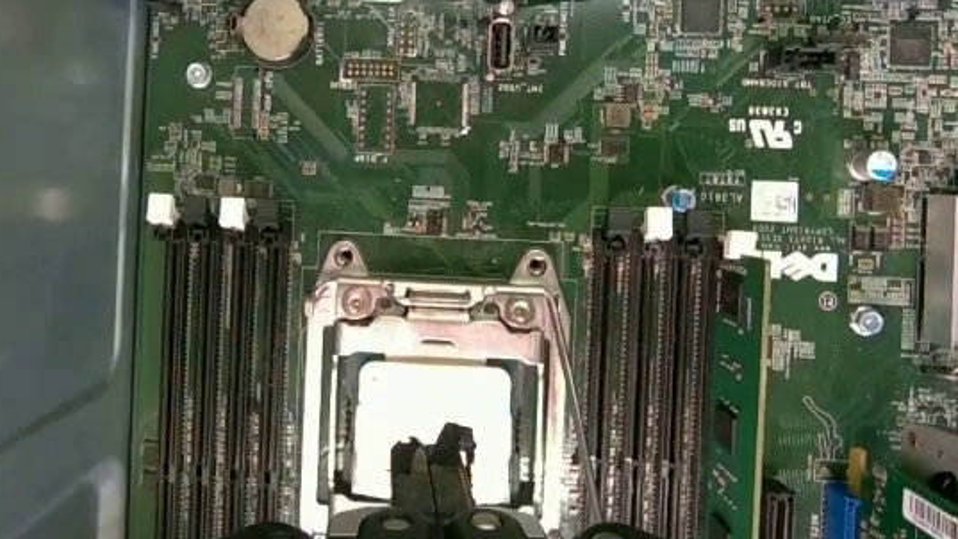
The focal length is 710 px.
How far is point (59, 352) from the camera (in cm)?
17.6
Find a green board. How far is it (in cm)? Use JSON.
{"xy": [389, 141], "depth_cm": 21.0}
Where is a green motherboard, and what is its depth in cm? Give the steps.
Location: (718, 138)
Edges: (140, 249), (919, 274)
Span in pixels = √((919 - 140)² + (274 - 249)²) = 779 px
True span ≈ 22.6 cm
Distance = focal length · true span / span in pixels = 710 · 22.6 / 779 = 20.6 cm
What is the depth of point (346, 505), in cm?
20.3
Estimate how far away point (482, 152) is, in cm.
20.8
